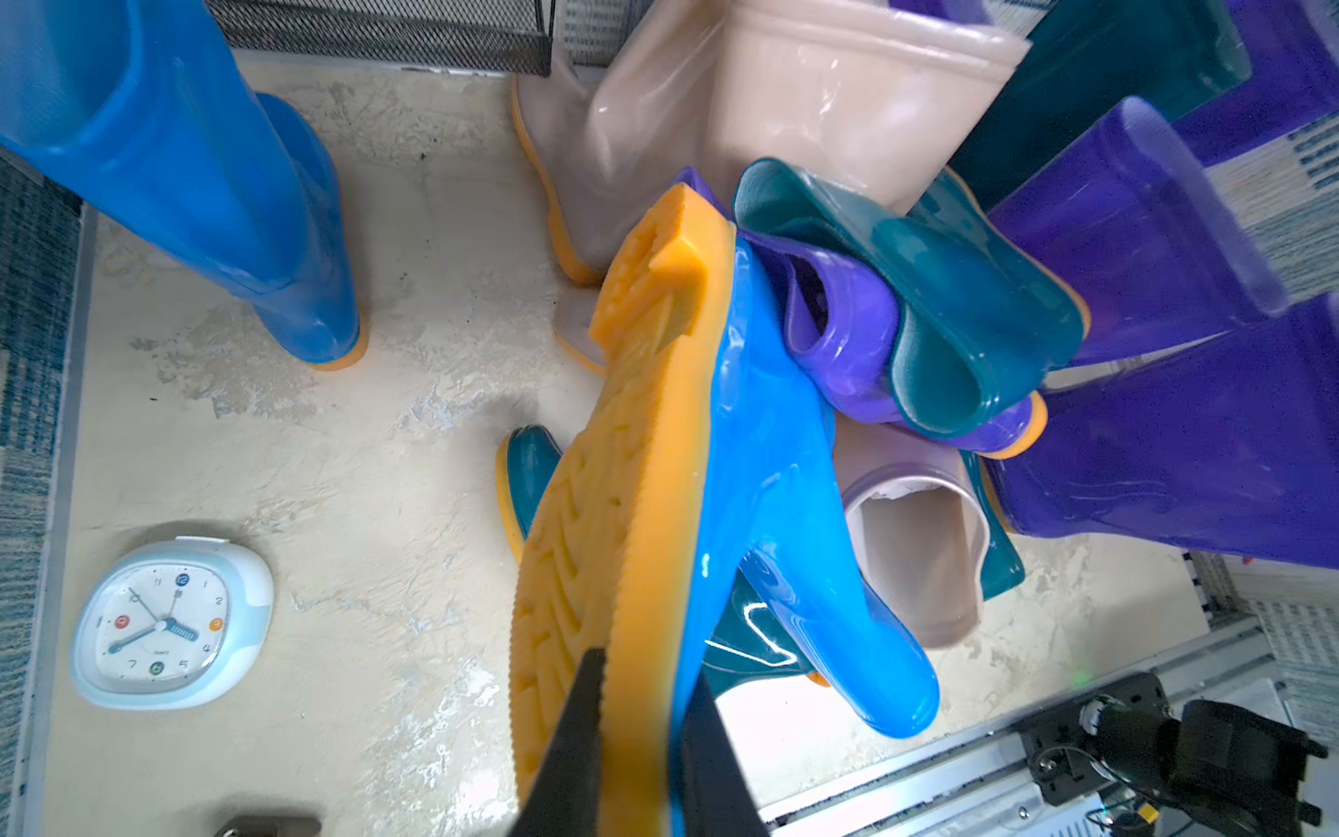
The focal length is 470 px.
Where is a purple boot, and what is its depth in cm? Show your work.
Location: (1118, 216)
Endpoints: (1060, 155), (1188, 341)
Size in pixels = sqrt((1188 - 1060)^2 + (341 - 155)^2) = 226 px
Actual size: about 14.6 cm
Depth = focal length * actual size / size in pixels = 470 * 14.6 / 226 = 30.4 cm
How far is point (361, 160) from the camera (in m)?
0.451
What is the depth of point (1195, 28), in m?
0.367
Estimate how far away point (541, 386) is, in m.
0.439
